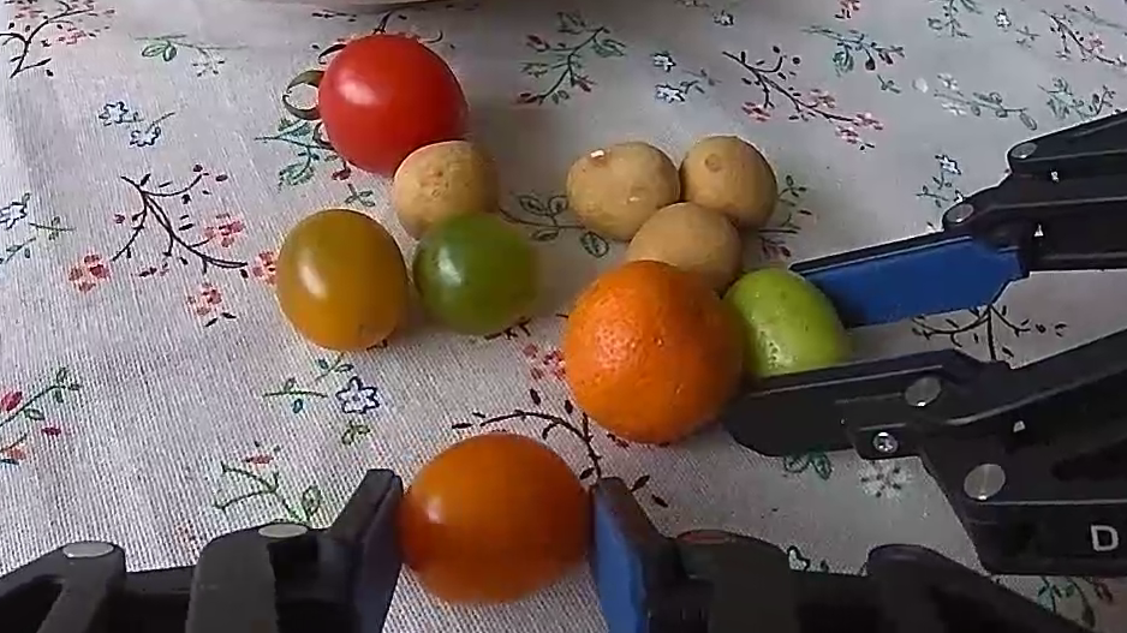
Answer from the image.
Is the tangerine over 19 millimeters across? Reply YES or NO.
YES.
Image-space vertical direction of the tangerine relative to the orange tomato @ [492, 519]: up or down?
up
